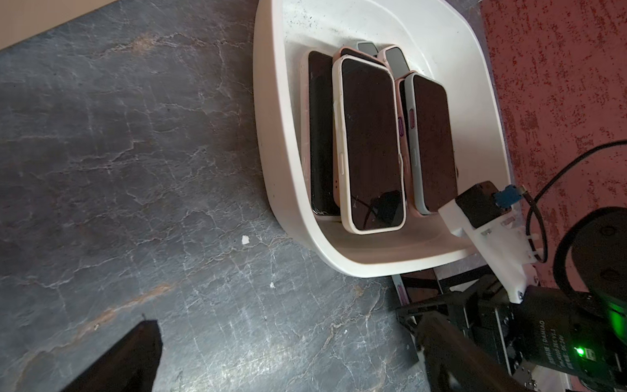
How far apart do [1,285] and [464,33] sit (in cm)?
51.7

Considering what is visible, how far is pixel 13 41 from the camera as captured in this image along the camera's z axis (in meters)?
0.140

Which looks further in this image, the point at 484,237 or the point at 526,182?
the point at 526,182

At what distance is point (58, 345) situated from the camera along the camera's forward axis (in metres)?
0.147

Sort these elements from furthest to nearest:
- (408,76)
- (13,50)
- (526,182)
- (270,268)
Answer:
(526,182) > (408,76) > (270,268) > (13,50)

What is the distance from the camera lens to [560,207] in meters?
0.627

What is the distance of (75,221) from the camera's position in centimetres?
15.6

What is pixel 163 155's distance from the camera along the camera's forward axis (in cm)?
19.1

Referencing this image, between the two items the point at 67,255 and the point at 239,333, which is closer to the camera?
the point at 67,255

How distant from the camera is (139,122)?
18.3 cm

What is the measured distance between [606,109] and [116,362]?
81.5cm

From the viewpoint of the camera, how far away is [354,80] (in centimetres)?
24.9

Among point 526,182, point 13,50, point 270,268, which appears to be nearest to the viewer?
point 13,50

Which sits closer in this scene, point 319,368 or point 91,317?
point 91,317

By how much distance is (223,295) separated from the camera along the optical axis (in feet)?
0.682

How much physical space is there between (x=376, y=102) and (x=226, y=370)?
0.246 m

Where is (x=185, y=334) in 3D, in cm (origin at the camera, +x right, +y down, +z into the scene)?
(-8.9, 8.9, 18.9)

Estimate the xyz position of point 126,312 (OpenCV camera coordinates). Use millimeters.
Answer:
(-118, 69, 168)

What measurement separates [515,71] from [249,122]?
717 mm

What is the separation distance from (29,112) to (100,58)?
54mm

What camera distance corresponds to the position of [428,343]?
10.0cm

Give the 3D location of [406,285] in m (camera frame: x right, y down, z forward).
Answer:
(0.101, 0.091, 0.319)

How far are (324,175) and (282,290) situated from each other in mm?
101
